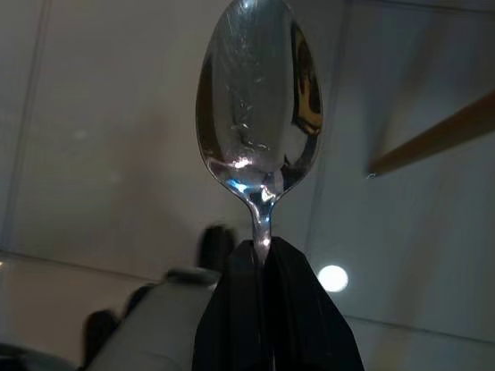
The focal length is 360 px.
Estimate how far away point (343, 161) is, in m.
0.650
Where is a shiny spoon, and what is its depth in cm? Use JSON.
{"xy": [259, 99], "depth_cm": 11.9}
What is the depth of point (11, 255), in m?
0.691
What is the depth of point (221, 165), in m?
0.124
